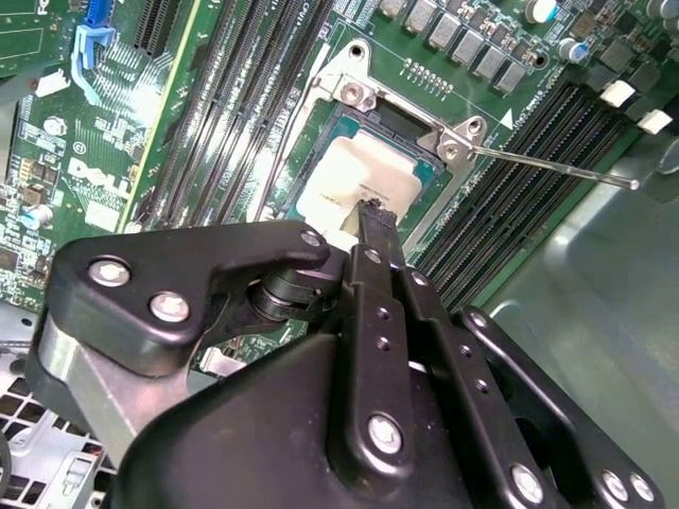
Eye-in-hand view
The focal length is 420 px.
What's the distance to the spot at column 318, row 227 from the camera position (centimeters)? Approximately 18.5 cm.
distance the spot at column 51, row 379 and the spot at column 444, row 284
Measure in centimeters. Approximately 17.0 cm.
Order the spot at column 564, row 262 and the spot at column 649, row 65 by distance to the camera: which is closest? The spot at column 649, row 65.
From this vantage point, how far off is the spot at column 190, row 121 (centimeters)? Approximately 16.5 cm.
